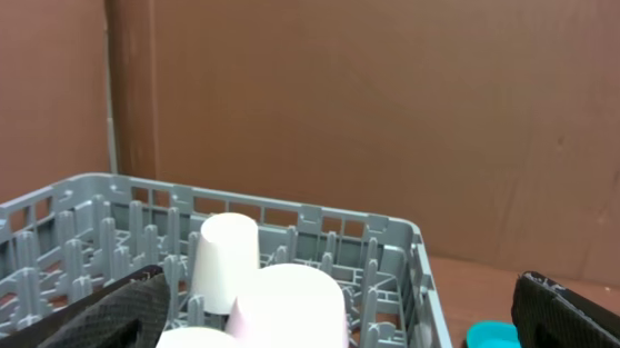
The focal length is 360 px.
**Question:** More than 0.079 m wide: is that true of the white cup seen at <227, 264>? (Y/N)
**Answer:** N

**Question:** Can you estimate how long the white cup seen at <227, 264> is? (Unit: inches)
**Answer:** Somewhere around 4.0 in.

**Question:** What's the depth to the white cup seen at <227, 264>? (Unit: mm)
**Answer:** Close to 356 mm.

